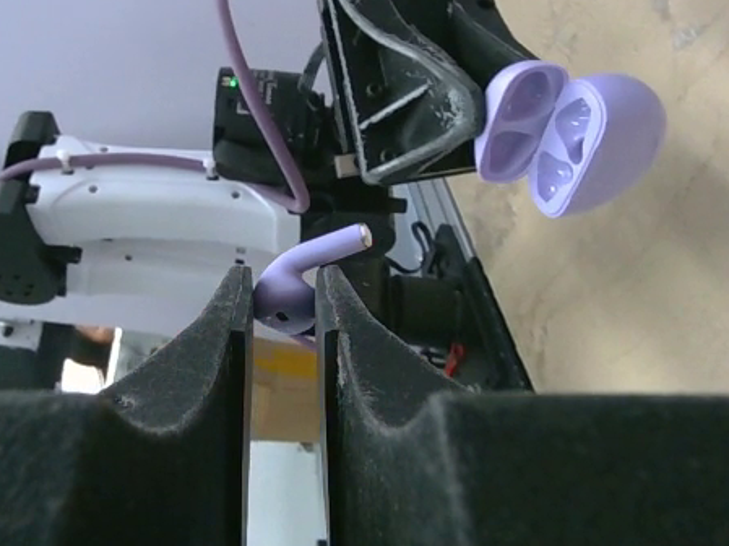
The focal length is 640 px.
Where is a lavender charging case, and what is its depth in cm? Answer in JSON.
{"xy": [582, 138], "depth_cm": 18.3}
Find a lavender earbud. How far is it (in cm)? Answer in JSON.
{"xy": [283, 298], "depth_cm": 14.2}
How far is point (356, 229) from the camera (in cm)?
14.6
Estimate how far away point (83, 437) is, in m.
0.035
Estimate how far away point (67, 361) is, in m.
1.318
